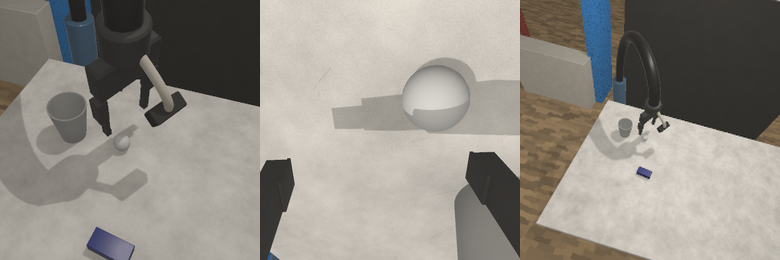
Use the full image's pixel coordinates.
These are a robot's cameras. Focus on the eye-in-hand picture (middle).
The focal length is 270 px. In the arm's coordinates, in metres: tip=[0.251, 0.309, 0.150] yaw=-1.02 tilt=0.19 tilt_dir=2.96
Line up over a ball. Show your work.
Ball: at (435, 98)
Spot straight below the gripper: (382, 113)
Offset right in the picture ≈ 0.024 m
Offset up in the picture ≈ 0.028 m
Picture right, in the arm's axes = (cos(yaw), sin(yaw)) = (cos(-1.02), sin(-1.02)) = (0.523, -0.852)
Picture up, in the arm's axes = (-sin(yaw), cos(yaw)) = (0.852, 0.523)
Move = offset right · picture right + offset up · picture up = 0.024 · (0.523, -0.852) + 0.028 · (0.852, 0.523) = (0.036, -0.006) m
New position = tip + move = (0.251, 0.309) + (0.036, -0.006) = (0.287, 0.303) m
Distance to move = √(0.036² + (-0.006)²) = 0.036 m
Already lined up (within 0.02 m)? 0.036 ≥ 0.02, so no
